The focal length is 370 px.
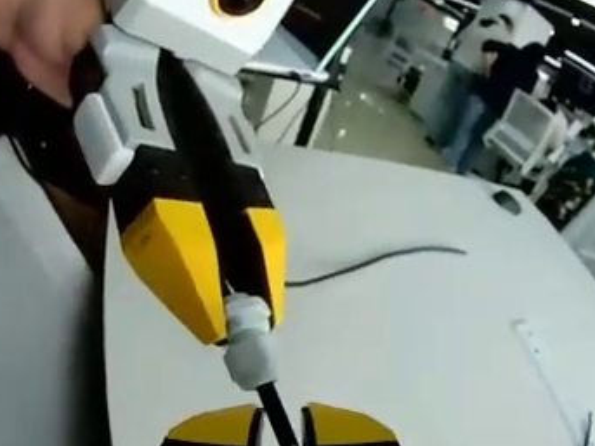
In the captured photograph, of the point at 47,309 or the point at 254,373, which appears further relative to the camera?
the point at 47,309

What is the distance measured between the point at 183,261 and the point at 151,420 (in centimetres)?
22.4

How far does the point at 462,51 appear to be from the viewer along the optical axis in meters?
2.904

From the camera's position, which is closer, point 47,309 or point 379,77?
point 47,309

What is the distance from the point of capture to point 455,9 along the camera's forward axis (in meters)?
3.876

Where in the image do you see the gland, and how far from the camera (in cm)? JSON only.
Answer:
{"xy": [245, 346], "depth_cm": 11.2}

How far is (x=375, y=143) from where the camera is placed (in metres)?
3.016

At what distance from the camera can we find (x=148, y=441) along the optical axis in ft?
0.775

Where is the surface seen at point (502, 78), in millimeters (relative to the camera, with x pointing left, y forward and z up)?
(-1767, 2621, 1221)

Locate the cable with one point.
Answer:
(287,431)

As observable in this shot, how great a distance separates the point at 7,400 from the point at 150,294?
183 mm

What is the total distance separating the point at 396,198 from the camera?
684 millimetres

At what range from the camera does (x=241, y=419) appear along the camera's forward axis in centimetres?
9.1

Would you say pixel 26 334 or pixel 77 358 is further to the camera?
pixel 77 358

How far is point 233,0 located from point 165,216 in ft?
0.336

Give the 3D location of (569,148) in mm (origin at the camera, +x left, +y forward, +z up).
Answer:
(-2519, 2651, 685)

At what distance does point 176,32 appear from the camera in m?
0.139

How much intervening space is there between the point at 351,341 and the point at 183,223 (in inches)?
12.77

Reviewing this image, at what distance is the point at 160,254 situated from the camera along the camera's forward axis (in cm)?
10.9
